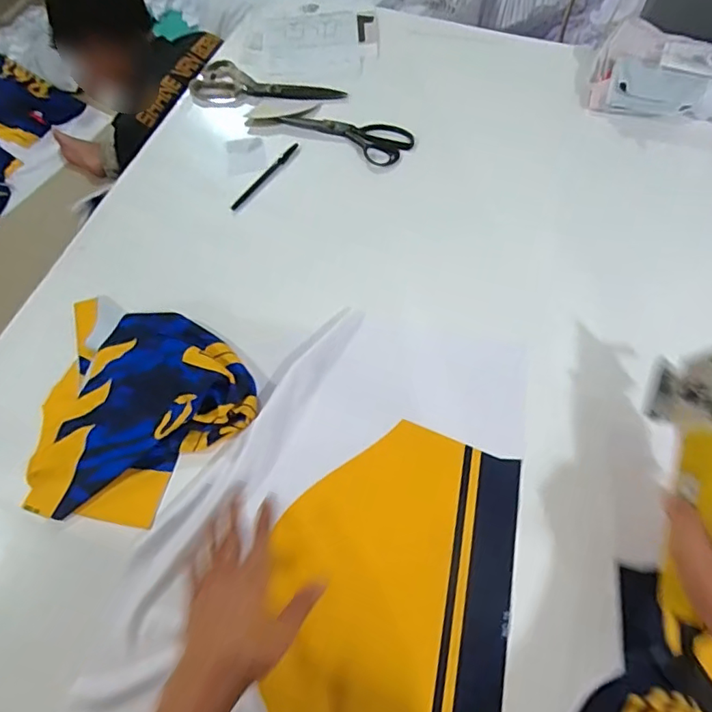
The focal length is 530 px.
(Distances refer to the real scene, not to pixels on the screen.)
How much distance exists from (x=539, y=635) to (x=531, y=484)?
0.144 m

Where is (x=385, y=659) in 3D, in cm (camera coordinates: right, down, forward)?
(2.8, 28.7, 50.0)

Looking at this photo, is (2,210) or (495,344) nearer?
(495,344)

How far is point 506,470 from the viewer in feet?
1.871

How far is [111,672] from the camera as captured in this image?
0.506 metres

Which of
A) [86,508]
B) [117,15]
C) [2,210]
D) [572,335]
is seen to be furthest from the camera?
[2,210]

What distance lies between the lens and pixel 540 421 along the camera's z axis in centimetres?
59.0

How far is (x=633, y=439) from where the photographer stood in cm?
56.9

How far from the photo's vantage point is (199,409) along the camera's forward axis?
586 mm

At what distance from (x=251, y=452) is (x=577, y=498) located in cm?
35.0

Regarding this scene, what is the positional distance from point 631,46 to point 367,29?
16.30 inches

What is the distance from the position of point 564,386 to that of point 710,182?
40.6 centimetres

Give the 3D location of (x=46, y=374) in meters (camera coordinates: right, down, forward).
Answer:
(-0.395, 0.023, 0.672)

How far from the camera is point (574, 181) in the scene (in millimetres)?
763

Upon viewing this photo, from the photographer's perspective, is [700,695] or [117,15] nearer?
[700,695]

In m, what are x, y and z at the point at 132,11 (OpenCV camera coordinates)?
(-0.518, -0.801, 1.225)

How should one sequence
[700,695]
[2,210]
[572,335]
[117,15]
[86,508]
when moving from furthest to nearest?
1. [2,210]
2. [117,15]
3. [572,335]
4. [86,508]
5. [700,695]

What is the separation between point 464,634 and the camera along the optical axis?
507 mm

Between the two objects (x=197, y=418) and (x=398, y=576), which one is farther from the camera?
(x=197, y=418)

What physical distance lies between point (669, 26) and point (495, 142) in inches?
12.29

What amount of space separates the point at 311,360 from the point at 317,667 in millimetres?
318

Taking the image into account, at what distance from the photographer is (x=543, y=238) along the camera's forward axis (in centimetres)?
75.0

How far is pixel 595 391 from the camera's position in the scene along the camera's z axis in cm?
59.5
